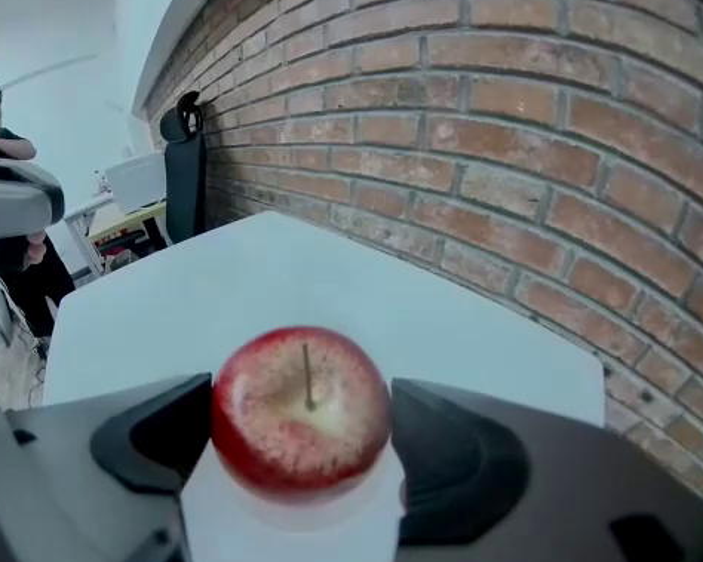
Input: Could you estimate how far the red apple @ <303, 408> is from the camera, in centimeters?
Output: The red apple @ <303, 408> sits about 6.8 centimeters away.
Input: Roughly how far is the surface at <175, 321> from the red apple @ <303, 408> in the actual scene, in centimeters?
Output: About 31.1 centimeters.
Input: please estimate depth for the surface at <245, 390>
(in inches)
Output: It's about 2.6 inches away.
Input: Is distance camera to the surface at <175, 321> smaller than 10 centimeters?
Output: No.
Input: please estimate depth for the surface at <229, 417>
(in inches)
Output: The camera is 2.4 inches from the surface at <229, 417>.
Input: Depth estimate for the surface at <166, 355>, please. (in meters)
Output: Looks like 0.220 meters.
